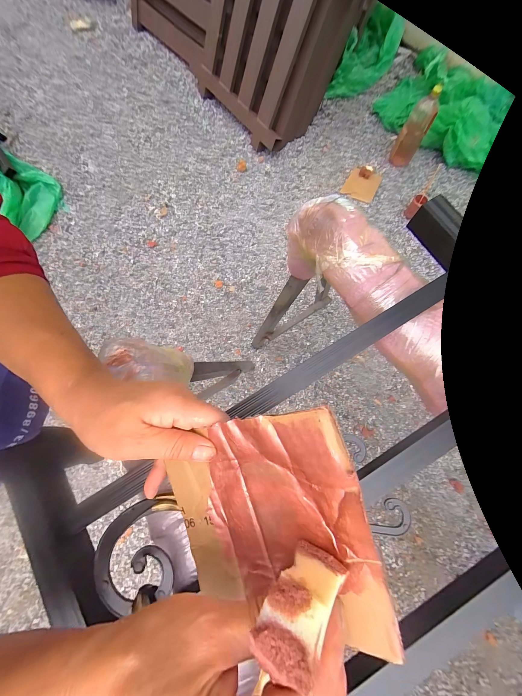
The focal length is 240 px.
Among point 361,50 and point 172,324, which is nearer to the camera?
point 172,324

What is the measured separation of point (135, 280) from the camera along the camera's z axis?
1001 millimetres

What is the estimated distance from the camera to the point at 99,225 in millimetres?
1024

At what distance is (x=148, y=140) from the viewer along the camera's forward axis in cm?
110.8

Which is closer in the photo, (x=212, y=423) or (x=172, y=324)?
(x=212, y=423)

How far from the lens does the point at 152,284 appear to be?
3.265 ft

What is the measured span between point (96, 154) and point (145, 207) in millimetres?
331

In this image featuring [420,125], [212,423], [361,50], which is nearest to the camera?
[212,423]

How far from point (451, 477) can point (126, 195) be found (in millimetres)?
1681

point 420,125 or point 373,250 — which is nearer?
point 373,250

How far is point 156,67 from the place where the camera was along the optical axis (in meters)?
1.135

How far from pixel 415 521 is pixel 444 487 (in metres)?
0.152

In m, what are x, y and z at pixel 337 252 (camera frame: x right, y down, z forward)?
(0.113, -0.141, 0.357)

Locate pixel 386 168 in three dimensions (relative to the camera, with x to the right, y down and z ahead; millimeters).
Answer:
(624, -891, 1204)

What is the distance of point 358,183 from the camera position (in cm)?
110.1

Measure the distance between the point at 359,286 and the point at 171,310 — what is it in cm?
81.0

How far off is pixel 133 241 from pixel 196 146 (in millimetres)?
549

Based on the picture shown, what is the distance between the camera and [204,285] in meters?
1.009

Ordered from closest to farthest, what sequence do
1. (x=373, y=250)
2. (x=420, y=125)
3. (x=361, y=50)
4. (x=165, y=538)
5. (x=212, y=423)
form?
(x=212, y=423) → (x=165, y=538) → (x=373, y=250) → (x=420, y=125) → (x=361, y=50)

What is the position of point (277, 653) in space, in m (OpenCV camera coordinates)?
(0.007, 0.134, 0.106)

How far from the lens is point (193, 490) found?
8.08 inches

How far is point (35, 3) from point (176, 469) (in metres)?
2.144

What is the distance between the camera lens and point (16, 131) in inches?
41.80
